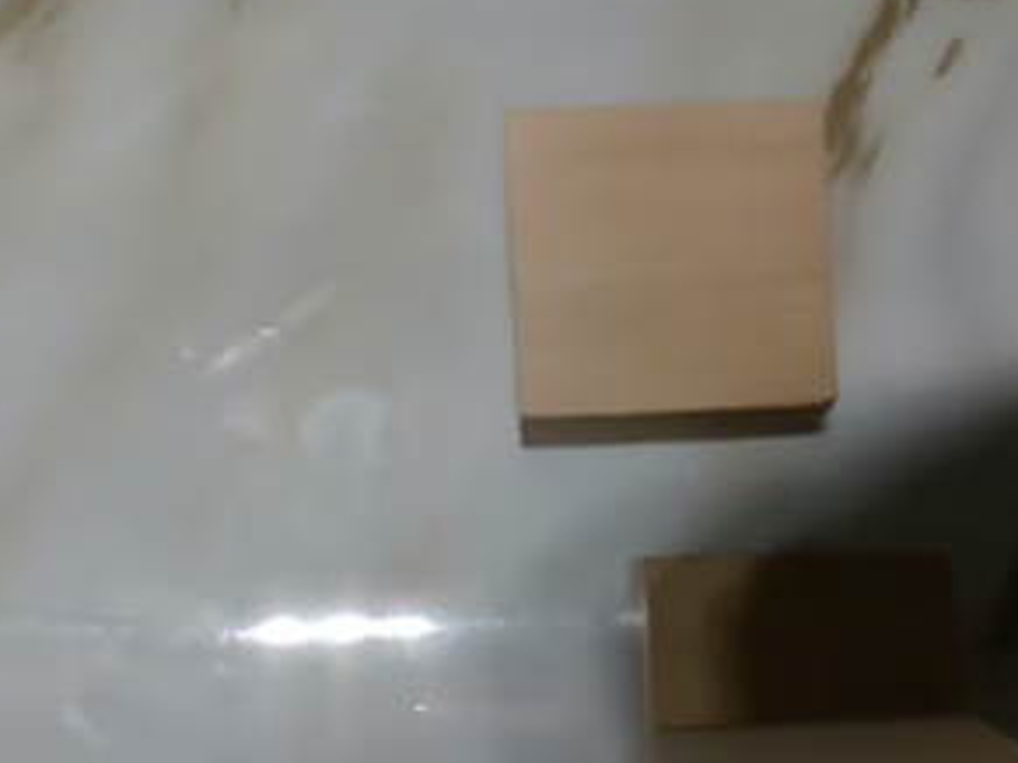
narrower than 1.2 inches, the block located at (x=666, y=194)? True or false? false
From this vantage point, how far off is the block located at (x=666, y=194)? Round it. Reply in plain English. It's about 10 inches away.
